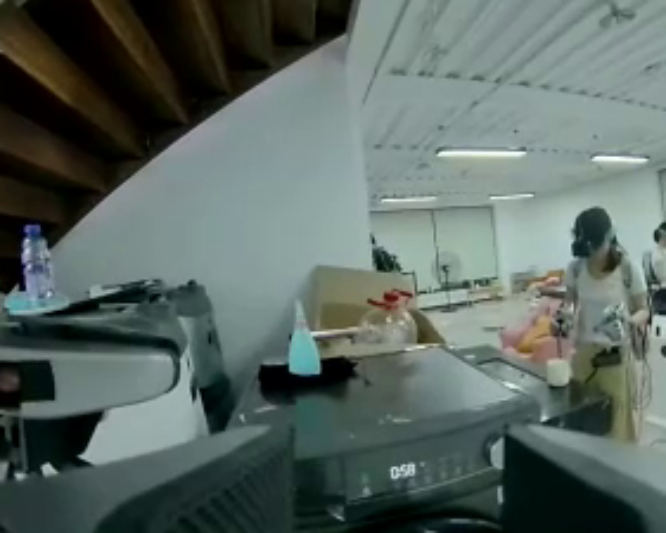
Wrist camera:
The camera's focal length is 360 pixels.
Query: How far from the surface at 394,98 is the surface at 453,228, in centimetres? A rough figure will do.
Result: About 314 centimetres apart.
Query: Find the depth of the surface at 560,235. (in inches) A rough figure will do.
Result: I'd say 191 inches.
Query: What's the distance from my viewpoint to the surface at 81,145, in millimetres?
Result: It's about 1480 millimetres away.
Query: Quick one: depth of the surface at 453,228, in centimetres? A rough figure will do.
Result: The depth is 556 centimetres.
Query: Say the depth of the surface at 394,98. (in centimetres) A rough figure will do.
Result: Its depth is about 291 centimetres.
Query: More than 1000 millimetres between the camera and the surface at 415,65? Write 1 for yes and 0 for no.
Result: 1
